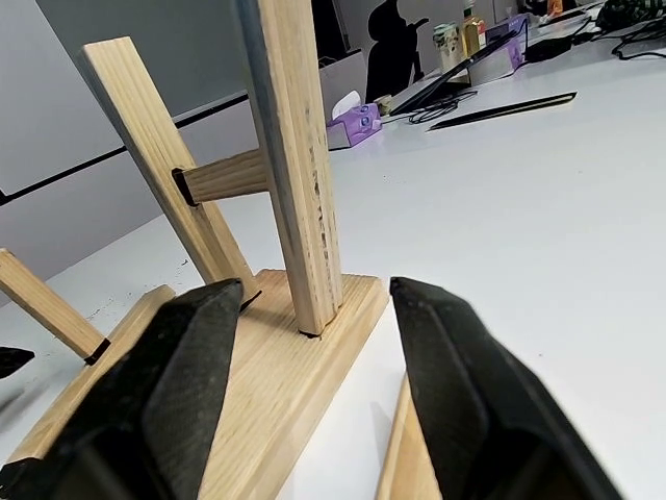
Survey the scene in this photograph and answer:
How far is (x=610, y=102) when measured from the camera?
398mm

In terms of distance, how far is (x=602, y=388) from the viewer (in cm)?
14.0

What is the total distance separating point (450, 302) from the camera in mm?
73

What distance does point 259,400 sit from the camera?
0.18 meters

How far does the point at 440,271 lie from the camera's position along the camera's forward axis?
0.814 feet

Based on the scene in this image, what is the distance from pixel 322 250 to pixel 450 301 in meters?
0.12

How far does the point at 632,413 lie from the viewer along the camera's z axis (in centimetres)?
12.8

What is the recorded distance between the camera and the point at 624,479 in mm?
112

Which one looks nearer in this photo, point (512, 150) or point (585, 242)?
point (585, 242)

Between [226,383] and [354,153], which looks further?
[354,153]

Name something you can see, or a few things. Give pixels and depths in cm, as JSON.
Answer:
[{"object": "standing legs", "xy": [297, 168], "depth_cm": 15.4}]

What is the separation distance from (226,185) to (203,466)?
6.65 inches

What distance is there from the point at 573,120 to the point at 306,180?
419 millimetres

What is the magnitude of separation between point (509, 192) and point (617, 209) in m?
0.09

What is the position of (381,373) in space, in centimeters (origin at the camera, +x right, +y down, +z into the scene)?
(3.3, 6.4, 19.1)

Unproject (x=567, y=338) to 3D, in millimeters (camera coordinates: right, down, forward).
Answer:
(126, 36, 165)

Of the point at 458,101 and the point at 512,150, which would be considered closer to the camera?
the point at 512,150

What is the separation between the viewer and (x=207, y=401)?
0.248 feet
